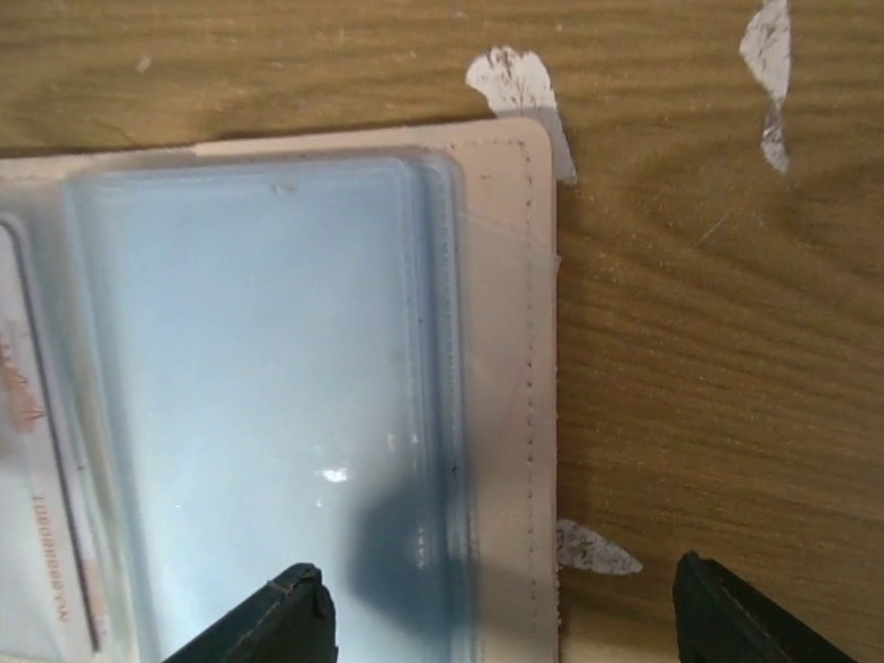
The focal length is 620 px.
Splitting the image with a vertical line between the white credit card near (38, 600) and the white scrap near (511, 78), is the white scrap near (511, 78) in the left or right part?

Right.

If the camera were centred on the white credit card near (38, 600) and should pan to centre the white scrap near (511, 78), which pan direction would be an error, right or left?

Left.

